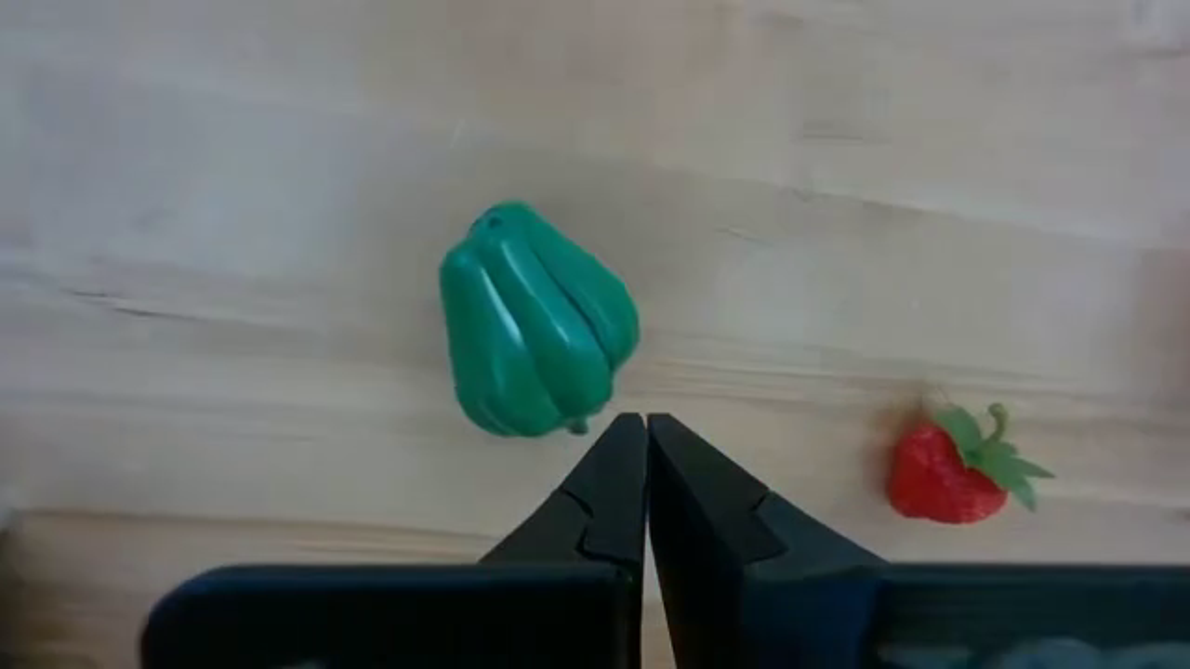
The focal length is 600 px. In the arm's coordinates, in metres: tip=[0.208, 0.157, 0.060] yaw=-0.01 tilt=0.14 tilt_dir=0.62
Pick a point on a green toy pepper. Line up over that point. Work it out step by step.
Green toy pepper: pixel (536, 348)
Where the gripper would land: (629, 389)
Error right in the image ≈ -0.021 m
Error up in the image ≈ 0.011 m
Image right, in the arm's axes = (cos(yaw), sin(yaw)) = (cos(-0.01), sin(-0.01)) = (1.000, -0.010)
Image up, in the arm's axes = (-sin(yaw), cos(yaw)) = (0.010, 1.000)
Move = error right × image right + error up × image up = -0.021 × (1.000, -0.010) + 0.011 × (0.010, 1.000) = (-0.021, 0.011) m
New position = tip + move = (0.208, 0.157) + (-0.021, 0.011) = (0.187, 0.168) m
Distance to move = √((-0.021)² + 0.011²) = 0.024 m
Lined up before the move (within 0.02 m)? 0.024 ≥ 0.02, so no
